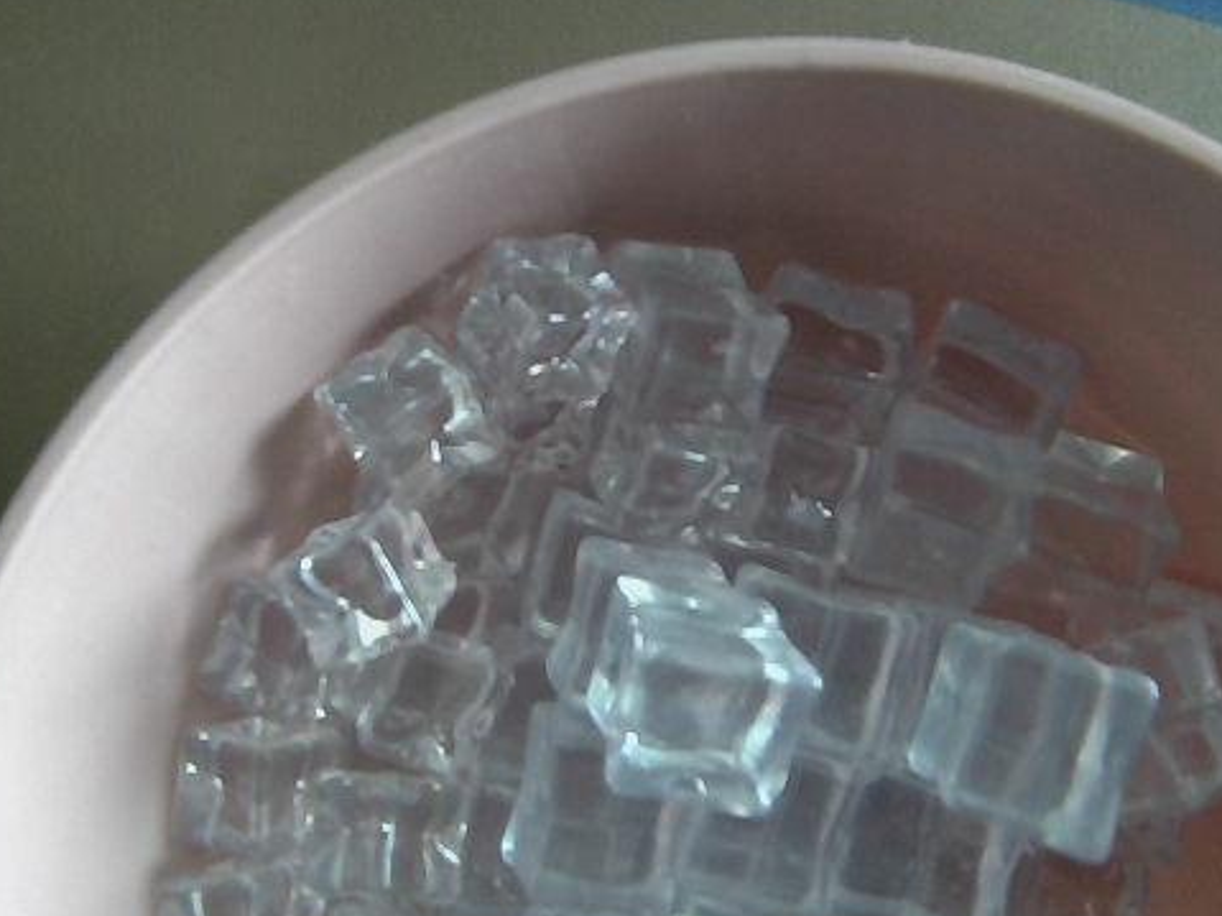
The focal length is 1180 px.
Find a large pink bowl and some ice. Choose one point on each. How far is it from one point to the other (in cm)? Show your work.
Large pink bowl: at (932, 172), depth: about 15.6 cm
Ice: at (1029, 733), depth: about 15.1 cm
Difference in the image plane: about 7.4 cm
Depth difference = 15.6 - 15.1 = 0.5 cm
Total distance = sqrt(difference in the image plane^2 + depth difference^2) = sqrt(7.4^2 + 0.5^2) = 7.4 cm
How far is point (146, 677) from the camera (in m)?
0.17
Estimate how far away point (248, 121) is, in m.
0.23
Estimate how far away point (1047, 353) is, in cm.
18.5
